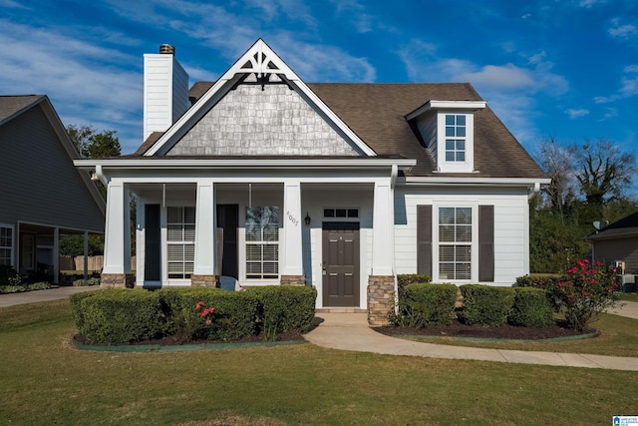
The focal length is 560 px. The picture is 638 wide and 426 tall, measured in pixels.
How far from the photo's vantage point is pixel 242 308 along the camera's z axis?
9633mm

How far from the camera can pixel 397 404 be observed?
616cm

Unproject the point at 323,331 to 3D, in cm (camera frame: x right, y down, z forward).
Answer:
(9, 231, 1088)

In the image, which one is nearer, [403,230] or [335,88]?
[403,230]

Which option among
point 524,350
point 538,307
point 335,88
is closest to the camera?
point 524,350

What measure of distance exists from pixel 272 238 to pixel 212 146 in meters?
2.78

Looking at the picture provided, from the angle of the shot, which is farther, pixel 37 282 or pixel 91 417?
pixel 37 282

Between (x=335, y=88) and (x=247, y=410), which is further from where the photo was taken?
(x=335, y=88)

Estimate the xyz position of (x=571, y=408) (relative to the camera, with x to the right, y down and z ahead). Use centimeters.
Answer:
(277, 214, 613)

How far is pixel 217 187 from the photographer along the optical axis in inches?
527

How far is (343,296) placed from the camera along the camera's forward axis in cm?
1402

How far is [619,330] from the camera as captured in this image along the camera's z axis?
11953 millimetres

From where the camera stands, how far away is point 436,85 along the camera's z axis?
19.0m

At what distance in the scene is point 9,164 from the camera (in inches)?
840

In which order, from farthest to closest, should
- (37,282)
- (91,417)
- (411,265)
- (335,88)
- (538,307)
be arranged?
(37,282)
(335,88)
(411,265)
(538,307)
(91,417)

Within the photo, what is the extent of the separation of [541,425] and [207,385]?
12.6 feet

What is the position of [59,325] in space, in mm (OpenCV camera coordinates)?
(-5603, 2430, 12062)

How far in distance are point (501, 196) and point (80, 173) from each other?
2054 cm

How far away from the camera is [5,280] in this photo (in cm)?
2045

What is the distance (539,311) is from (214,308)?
633 centimetres

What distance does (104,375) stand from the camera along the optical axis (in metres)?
7.49

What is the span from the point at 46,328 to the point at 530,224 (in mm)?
15778

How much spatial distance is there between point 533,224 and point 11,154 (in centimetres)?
1972
